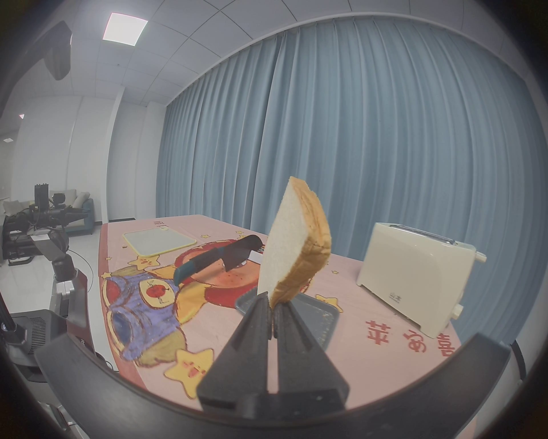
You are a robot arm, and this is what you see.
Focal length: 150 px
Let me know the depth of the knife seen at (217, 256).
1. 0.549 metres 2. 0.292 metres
2
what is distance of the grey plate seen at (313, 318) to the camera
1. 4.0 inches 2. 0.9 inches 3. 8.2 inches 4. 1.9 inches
3
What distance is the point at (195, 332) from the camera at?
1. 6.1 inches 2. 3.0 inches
1
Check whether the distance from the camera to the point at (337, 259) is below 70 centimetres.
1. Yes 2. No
1
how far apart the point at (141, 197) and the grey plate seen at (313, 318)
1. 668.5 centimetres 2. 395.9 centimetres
2
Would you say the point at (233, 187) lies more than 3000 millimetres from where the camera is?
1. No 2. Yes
1
